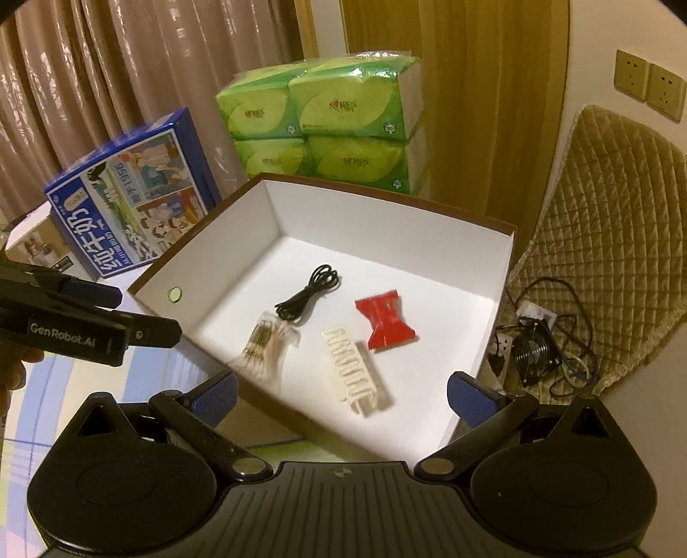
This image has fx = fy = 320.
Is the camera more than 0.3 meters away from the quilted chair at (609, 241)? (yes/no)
Yes.
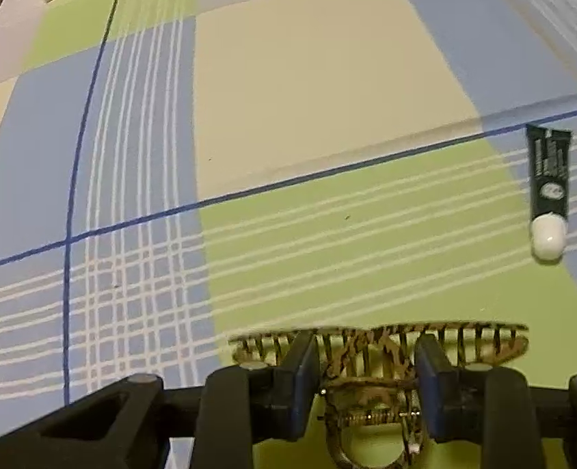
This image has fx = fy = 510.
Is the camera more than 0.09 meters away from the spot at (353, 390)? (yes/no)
Yes.
